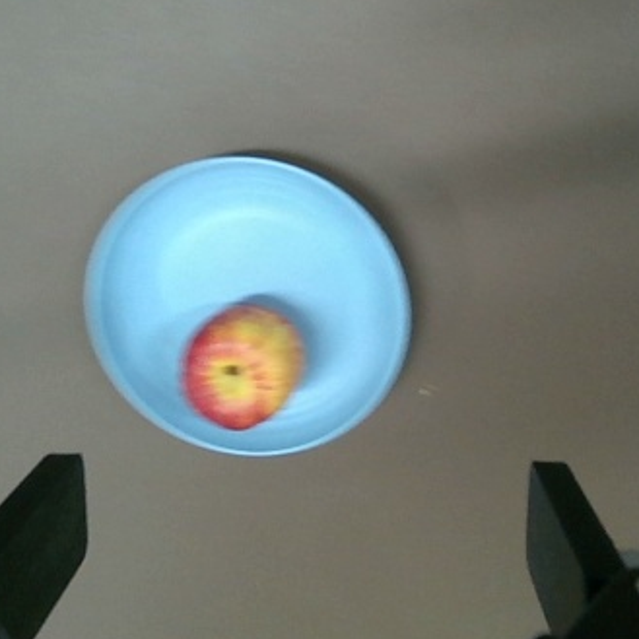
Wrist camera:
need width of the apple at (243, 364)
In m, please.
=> 0.064 meters or so.
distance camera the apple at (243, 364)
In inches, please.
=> 17.1 inches, roughly.
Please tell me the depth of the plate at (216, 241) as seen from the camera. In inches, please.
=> That's 18.8 inches.
